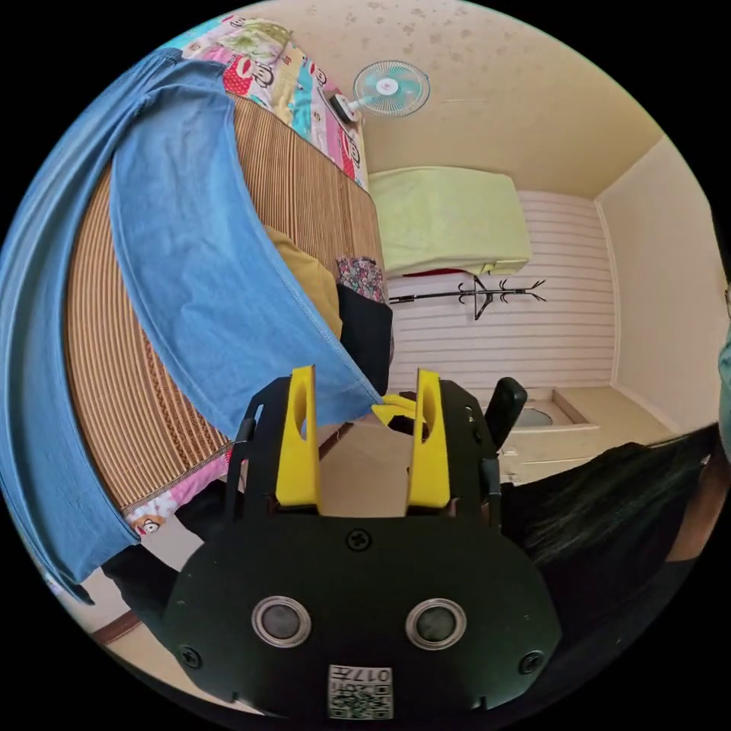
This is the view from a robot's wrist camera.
Seen from the camera, point x=461, y=336 lies at a depth of 2.36 m.
Taking depth into account, point x=333, y=319 and point x=461, y=336 are 2.19 m apart.
Point x=465, y=273 has a depth from the camera of 2.09 m.
The depth of point x=333, y=319 is 0.54 m.
The depth of point x=295, y=261 is 0.45 m.
In camera coordinates, point x=448, y=264 has a depth of 1.91 m.
